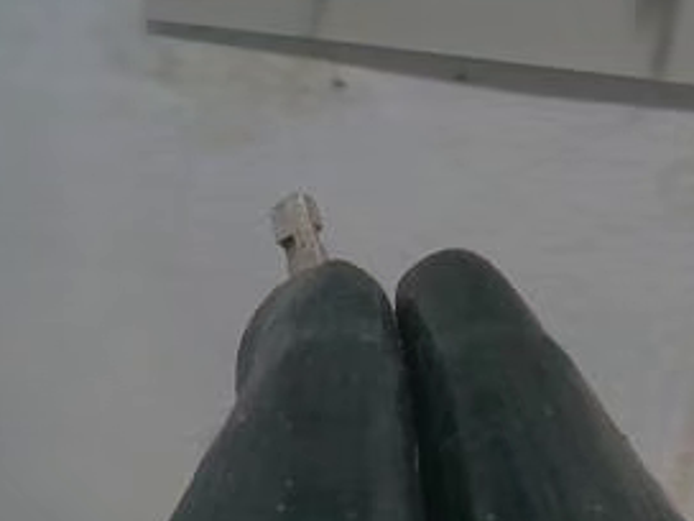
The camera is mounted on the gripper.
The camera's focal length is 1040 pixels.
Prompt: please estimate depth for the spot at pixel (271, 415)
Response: 7.0 centimetres

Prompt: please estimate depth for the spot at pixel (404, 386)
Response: 7.6 centimetres

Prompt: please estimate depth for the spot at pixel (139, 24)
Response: 46.0 centimetres

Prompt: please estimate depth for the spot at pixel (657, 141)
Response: 41.9 centimetres

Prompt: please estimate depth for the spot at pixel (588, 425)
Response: 7.0 centimetres

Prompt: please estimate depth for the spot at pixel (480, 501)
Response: 6.4 centimetres

